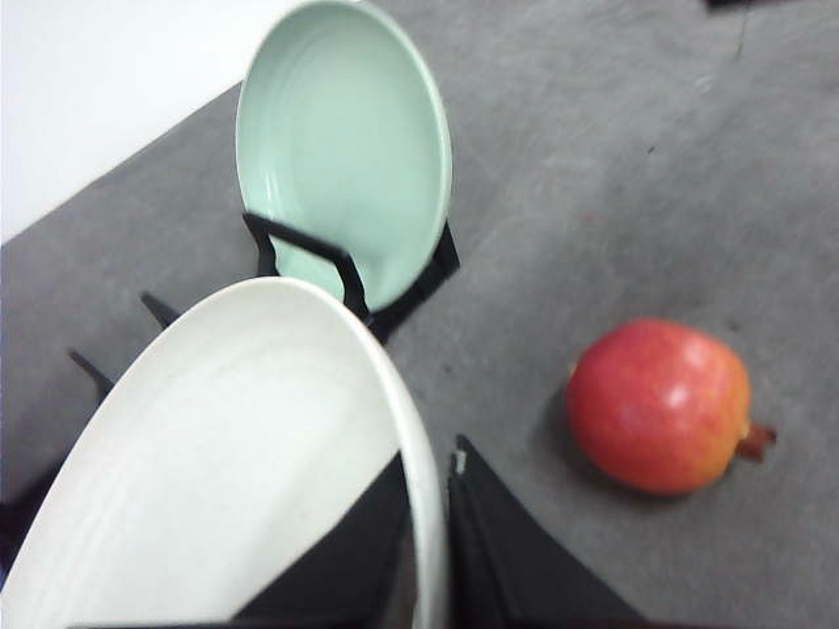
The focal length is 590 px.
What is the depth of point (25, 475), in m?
0.402
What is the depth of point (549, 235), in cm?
44.0
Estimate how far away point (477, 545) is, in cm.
8.5
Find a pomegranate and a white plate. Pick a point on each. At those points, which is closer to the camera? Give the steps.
Pomegranate: at (657, 396), depth: about 25.1 cm
White plate: at (260, 413), depth: about 17.9 cm
Comparison: 17.9 < 25.1
Closer to the camera: white plate
